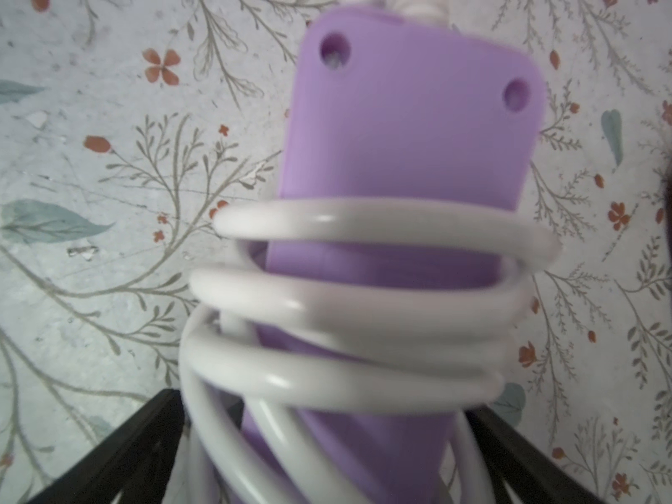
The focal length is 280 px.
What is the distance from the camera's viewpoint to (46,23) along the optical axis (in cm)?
9.0

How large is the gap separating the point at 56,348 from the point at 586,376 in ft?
0.82

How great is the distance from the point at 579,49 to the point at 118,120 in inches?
9.67

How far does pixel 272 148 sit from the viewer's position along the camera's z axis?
11.5 cm

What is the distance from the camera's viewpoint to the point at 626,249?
0.18m

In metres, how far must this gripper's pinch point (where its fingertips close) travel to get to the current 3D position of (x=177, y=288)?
0.07

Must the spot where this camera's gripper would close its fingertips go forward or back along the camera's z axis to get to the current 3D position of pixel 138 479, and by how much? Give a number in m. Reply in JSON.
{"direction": "back", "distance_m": 0.019}

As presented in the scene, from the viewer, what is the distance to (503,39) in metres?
0.16

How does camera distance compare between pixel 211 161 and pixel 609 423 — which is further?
pixel 609 423

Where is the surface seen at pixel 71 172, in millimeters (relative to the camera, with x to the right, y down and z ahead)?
(-93, -26, 91)

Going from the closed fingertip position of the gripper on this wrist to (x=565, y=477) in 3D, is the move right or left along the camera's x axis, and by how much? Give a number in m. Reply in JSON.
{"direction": "right", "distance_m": 0.055}

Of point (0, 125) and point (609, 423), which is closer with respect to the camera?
point (0, 125)

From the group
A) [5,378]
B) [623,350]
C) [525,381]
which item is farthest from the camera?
[623,350]

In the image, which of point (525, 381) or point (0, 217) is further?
point (525, 381)

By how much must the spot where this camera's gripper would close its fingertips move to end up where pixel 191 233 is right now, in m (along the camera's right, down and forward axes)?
(-0.049, -0.056, 0.008)

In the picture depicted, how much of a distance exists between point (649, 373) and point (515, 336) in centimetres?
10.5

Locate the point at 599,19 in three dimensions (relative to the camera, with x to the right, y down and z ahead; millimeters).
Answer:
(160, -132, 182)

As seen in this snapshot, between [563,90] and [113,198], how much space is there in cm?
23.3

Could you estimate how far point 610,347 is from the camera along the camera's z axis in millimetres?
175

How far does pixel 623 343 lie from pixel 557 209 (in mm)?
86

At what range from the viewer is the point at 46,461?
0.288 ft

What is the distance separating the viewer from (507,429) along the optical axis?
0.254ft

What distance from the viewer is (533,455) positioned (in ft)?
0.23

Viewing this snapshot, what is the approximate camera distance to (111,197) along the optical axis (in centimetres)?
9.5

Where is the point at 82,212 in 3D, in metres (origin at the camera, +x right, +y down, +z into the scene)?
(-0.089, -0.013, 0.092)

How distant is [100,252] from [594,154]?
10.02 inches

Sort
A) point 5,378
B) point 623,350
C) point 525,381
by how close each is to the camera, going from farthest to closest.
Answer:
point 623,350, point 525,381, point 5,378
